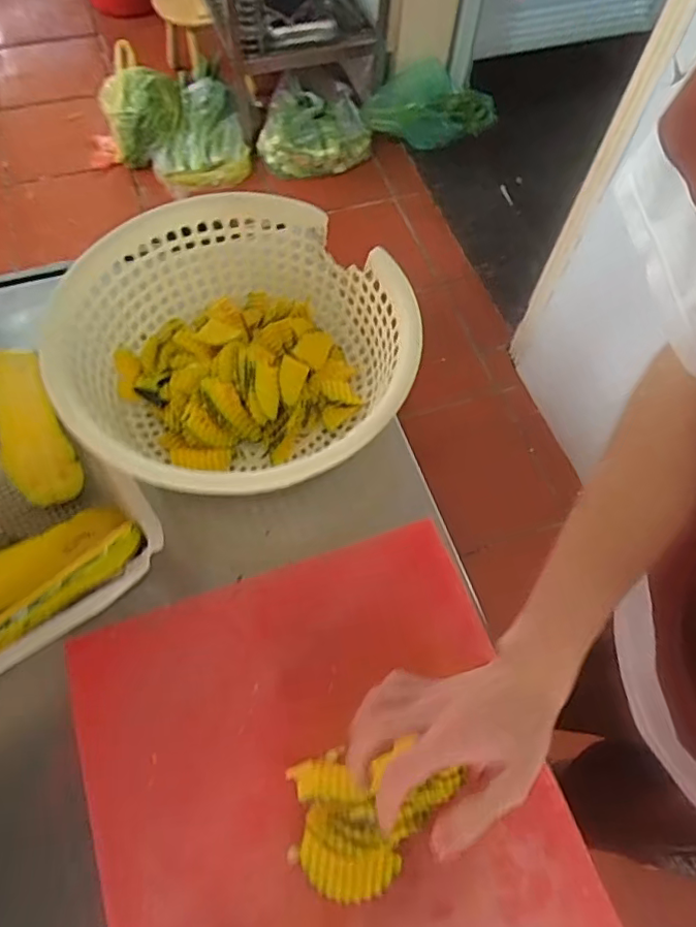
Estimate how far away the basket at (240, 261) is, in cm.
58.9
